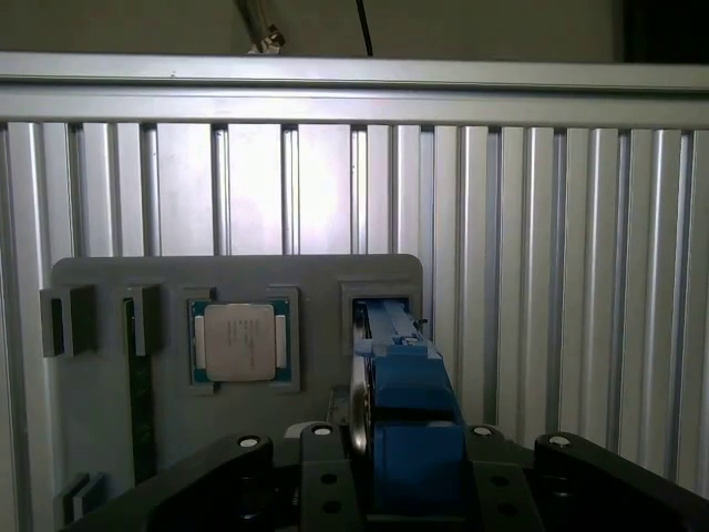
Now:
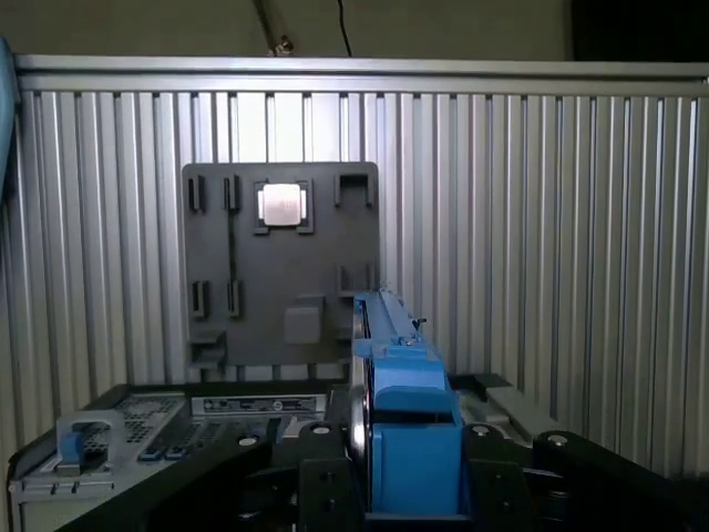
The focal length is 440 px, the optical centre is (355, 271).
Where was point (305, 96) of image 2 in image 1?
[286, 129]
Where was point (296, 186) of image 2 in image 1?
[267, 308]
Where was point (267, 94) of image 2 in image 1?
[215, 126]
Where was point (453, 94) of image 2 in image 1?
[560, 125]
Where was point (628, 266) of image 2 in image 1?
out of view
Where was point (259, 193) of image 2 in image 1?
[198, 320]
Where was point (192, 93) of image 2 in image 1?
[71, 123]
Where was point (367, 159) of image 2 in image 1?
[402, 244]
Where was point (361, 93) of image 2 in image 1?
[392, 123]
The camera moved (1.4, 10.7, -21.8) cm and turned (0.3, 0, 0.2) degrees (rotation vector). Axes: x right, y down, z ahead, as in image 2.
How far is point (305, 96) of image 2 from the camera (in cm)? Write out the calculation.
Match in image 1: (286, 129)
Lens distortion: small
With the camera's turn undone = (286, 129) rotated by (-0.3, 0, -0.2) degrees = (286, 132)
Disparity in y = 132 − 96 = 36 px
Pixels from centre = 132 − 271 = -139 px
Depth = (focal length × move down − pixels from centre × move ahead) ÷ disparity = (440 × 10.7 − (-139) × (-21.8)) ÷ 36 = (4708 − 3030.2) ÷ 36 = 1677.8 ÷ 36 = 46.6 cm
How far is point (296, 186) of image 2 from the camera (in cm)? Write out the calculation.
Match in image 1: (267, 308)
Lens distortion: small
With the camera's turn undone = (267, 308) rotated by (-0.3, 0, -0.2) degrees = (267, 311)
Disparity in y = 311 − 186 = 125 px
Pixels from centre = 311 − 271 = 40 px
Depth = (focal length × move down − pixels from centre × move ahead) ÷ disparity = (440 × 10.7 − 40 × (-21.8)) ÷ 125 = (4708 − (-872)) ÷ 125 = 5580 ÷ 125 = 44.6 cm
